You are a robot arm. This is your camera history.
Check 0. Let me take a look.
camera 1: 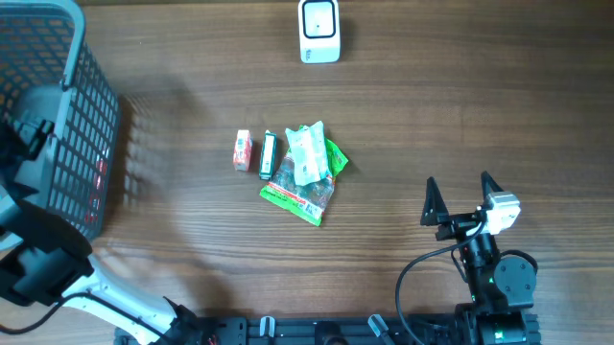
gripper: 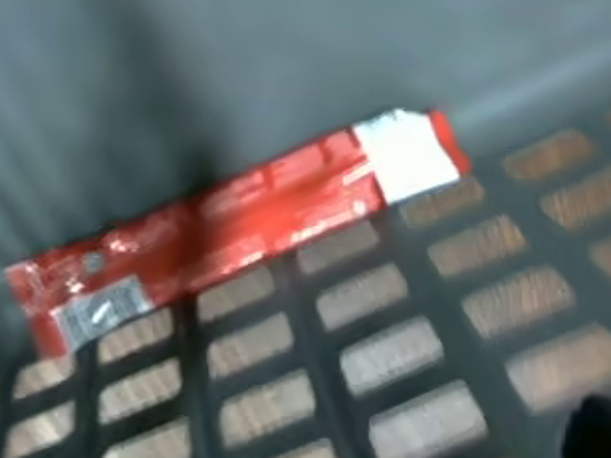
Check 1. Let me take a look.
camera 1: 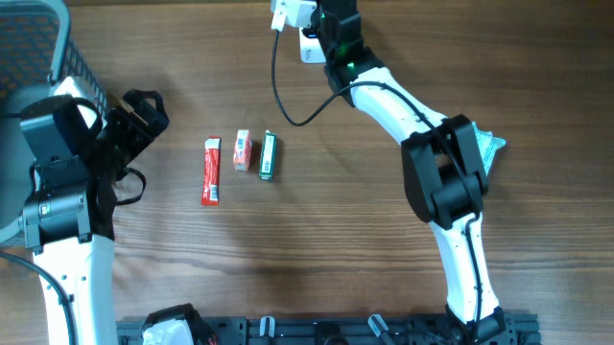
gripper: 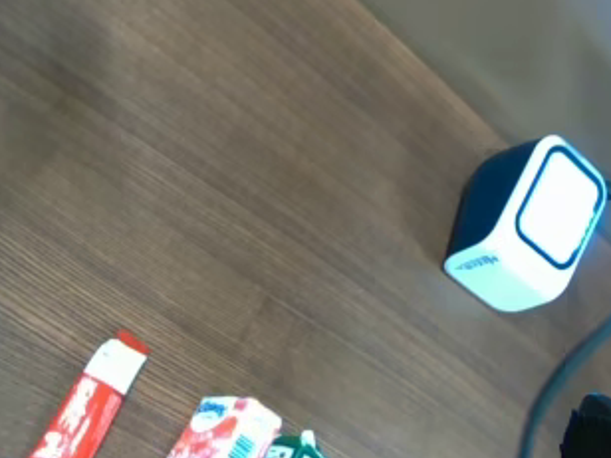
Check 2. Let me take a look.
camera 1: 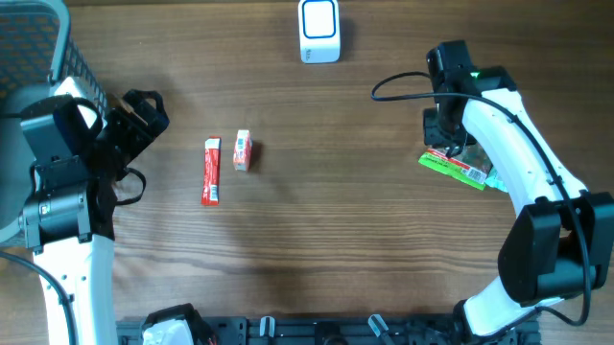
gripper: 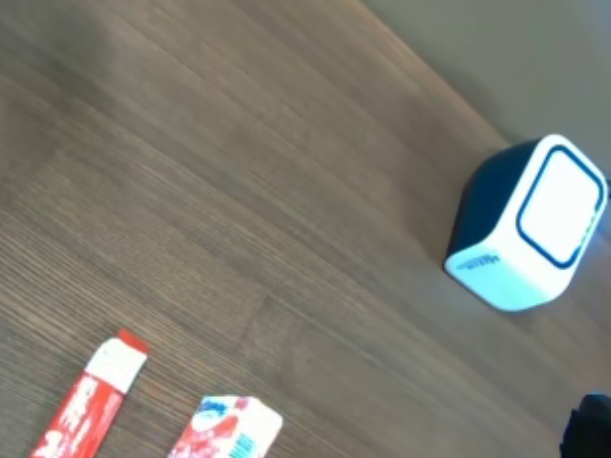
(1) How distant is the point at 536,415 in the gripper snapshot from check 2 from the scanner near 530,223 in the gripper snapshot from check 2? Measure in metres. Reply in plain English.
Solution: Roughly 0.172 meters.
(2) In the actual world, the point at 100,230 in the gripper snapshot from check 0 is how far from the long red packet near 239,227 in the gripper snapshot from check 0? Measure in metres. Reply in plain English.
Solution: Around 0.049 meters, point to point.
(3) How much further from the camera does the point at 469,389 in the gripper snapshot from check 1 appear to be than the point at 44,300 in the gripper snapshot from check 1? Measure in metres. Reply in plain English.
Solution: My estimate is 0.182 meters.
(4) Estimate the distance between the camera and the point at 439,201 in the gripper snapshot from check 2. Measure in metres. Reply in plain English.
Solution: It's 0.555 meters away.
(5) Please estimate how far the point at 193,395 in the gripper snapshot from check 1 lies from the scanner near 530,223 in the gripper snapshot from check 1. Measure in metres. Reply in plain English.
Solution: That's roughly 0.288 meters.
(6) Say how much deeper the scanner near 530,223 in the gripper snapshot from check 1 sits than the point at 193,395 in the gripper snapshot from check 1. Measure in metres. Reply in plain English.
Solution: 0.125 meters.
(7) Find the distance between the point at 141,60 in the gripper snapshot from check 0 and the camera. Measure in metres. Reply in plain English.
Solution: Somewhere near 0.191 meters.
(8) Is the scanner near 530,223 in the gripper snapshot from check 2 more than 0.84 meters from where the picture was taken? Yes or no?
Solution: No.
